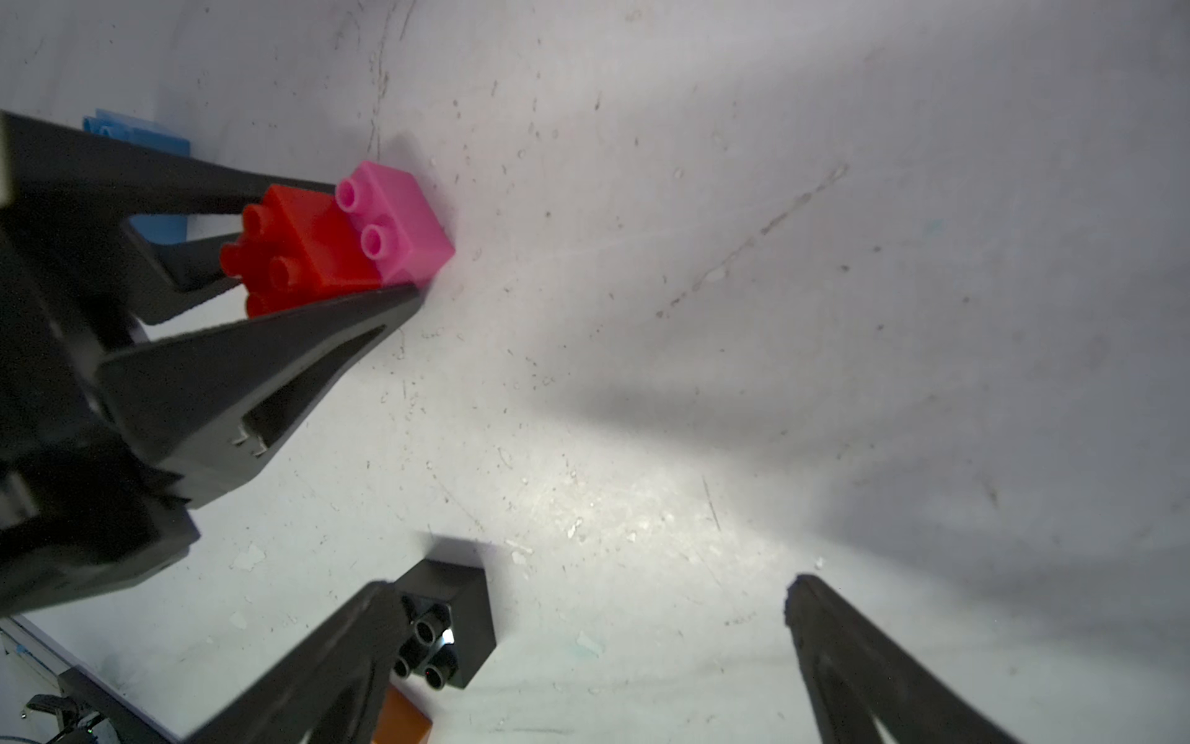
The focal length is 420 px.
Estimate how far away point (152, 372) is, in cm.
8.9
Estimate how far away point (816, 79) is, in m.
0.095
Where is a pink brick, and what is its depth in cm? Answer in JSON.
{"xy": [378, 194], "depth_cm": 12.5}
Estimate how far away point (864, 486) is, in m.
0.104
